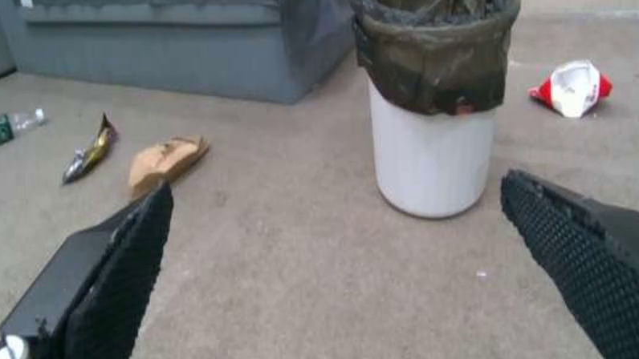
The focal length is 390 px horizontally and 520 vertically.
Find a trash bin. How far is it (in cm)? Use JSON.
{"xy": [433, 94], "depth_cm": 52.6}
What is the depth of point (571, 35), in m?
1.21
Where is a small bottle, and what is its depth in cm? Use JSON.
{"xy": [8, 126], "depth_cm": 109.2}
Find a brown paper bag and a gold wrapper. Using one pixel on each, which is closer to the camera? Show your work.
Brown paper bag: pixel (164, 162), depth ≈ 81.4 cm
Gold wrapper: pixel (90, 151), depth ≈ 90.4 cm
Comparison: 81.4 < 90.4
Answer: brown paper bag
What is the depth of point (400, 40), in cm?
53.5
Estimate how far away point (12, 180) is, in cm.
92.3
